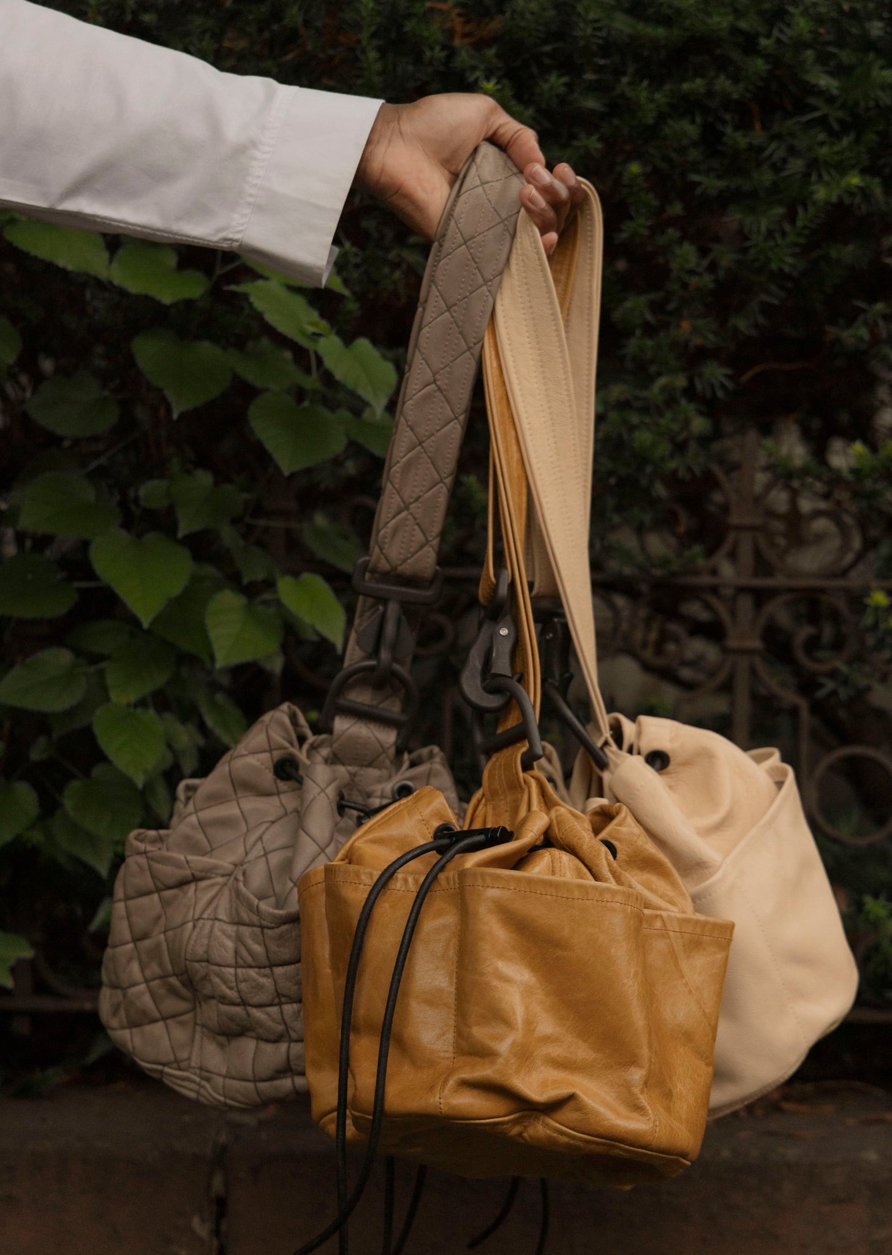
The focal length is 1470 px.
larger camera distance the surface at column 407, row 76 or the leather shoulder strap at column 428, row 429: the surface at column 407, row 76
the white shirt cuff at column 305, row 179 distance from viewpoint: 85.6 centimetres
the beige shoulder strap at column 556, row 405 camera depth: 94.0 centimetres
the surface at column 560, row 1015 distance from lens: 76.5 centimetres
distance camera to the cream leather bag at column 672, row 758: 95.2 centimetres
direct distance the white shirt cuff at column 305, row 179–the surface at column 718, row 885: 48.4 centimetres
